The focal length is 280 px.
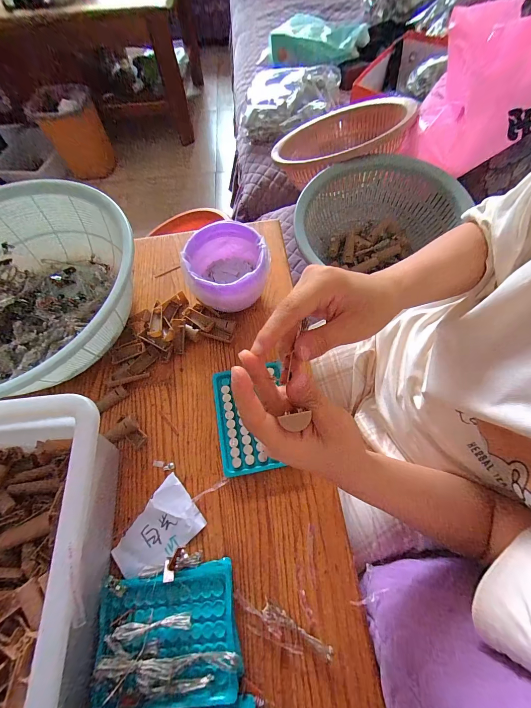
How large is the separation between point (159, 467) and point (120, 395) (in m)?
0.110

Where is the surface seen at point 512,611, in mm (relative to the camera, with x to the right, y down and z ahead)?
(165, 171, 188)

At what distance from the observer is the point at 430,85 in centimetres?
67.8

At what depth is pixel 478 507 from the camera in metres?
0.261

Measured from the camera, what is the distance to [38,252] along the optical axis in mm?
468

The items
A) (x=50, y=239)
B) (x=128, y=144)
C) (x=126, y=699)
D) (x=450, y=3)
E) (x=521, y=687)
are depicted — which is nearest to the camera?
(x=521, y=687)

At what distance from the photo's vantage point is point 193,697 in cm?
24.4

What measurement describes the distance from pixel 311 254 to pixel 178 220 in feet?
1.735

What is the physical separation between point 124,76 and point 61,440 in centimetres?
194.5

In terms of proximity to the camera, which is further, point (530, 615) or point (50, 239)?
point (50, 239)

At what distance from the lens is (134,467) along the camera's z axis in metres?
0.351

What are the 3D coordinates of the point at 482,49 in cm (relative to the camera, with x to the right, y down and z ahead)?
(32.9, -46.2, 42.8)

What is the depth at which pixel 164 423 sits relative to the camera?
37.2cm

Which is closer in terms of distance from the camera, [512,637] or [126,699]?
[512,637]

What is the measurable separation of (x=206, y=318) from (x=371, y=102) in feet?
2.042

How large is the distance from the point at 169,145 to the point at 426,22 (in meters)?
1.077

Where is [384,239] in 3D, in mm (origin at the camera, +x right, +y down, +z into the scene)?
(218, -209, 516)

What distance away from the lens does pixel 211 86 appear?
1.567 m

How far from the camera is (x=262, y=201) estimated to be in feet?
2.419

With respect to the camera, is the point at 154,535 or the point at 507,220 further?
the point at 154,535

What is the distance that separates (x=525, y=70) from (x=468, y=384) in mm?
537

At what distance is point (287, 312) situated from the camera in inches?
7.14

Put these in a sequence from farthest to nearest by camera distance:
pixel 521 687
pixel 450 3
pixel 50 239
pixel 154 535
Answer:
1. pixel 450 3
2. pixel 50 239
3. pixel 154 535
4. pixel 521 687
